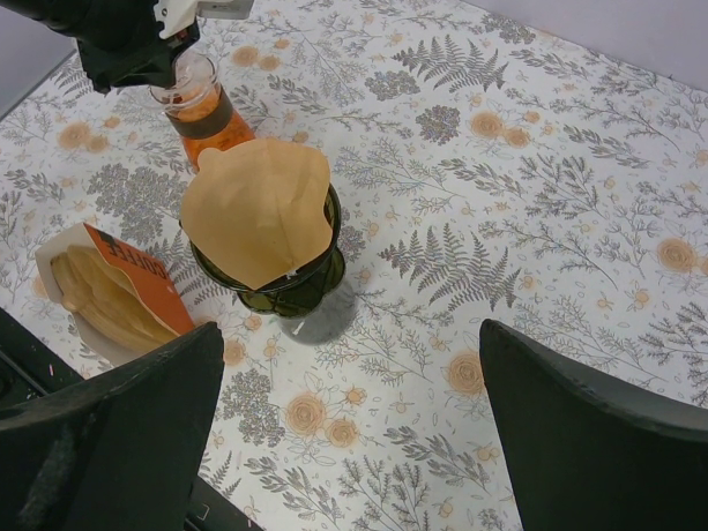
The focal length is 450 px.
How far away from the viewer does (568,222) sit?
515 mm

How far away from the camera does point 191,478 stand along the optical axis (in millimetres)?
119

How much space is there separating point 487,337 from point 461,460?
0.34m

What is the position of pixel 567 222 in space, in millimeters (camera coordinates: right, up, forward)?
(244, 49, 516)

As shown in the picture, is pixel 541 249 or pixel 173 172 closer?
pixel 541 249

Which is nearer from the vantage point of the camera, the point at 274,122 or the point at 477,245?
the point at 477,245

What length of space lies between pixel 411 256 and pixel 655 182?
11.77 inches

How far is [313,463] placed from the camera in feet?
1.45

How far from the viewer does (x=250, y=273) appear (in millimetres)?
280

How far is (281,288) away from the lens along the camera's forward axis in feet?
0.95

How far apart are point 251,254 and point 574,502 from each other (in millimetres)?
238

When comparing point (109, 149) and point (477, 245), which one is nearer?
point (477, 245)

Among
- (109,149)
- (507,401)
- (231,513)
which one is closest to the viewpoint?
(507,401)

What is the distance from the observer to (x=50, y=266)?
0.43m

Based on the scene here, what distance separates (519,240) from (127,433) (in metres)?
0.49

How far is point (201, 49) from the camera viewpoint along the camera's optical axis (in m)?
0.67

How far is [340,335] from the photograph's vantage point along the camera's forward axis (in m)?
0.49

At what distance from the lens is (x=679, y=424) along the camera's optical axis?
0.211 feet

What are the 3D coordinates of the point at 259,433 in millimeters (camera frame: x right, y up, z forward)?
(-97, -172, 457)

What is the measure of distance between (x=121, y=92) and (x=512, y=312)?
0.61m

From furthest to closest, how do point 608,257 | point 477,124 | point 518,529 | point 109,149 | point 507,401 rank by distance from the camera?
point 109,149 > point 477,124 > point 608,257 > point 518,529 > point 507,401

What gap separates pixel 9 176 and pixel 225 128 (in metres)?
0.35

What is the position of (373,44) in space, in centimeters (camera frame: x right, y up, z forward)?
(2.8, 31.4, 64.6)
